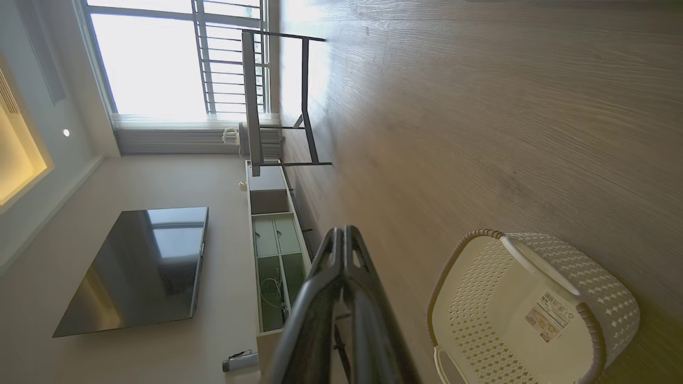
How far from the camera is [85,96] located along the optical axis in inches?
102.25

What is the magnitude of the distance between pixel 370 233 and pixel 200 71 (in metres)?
3.13

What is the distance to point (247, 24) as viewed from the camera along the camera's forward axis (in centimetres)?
304.2

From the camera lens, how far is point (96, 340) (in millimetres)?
1414

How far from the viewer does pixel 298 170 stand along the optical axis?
2.48 m

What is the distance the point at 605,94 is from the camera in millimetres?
338

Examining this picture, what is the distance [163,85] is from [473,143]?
3.63m

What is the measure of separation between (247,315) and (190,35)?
119.55 inches

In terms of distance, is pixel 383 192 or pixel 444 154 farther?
pixel 383 192

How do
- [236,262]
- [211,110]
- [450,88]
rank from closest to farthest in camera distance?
[450,88], [236,262], [211,110]

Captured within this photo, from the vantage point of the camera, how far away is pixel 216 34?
2.99 metres

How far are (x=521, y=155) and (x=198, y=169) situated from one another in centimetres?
318.2

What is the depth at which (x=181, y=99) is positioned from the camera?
3.19 m

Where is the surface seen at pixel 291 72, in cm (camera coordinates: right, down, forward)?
(-46.2, -111.0, 245.0)

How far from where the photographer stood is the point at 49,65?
88.32 inches

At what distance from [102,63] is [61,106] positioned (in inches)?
27.83

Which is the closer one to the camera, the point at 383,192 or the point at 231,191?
the point at 383,192

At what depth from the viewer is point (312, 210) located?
2.09 meters

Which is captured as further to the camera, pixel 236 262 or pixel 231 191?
pixel 231 191

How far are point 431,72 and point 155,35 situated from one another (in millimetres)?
3413

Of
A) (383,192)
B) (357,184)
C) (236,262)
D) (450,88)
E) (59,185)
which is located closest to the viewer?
(450,88)

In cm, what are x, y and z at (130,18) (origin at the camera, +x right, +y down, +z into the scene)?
(-221.8, -182.2, 267.3)

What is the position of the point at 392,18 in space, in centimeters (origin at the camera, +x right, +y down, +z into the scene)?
(16.6, -55.1, 83.4)
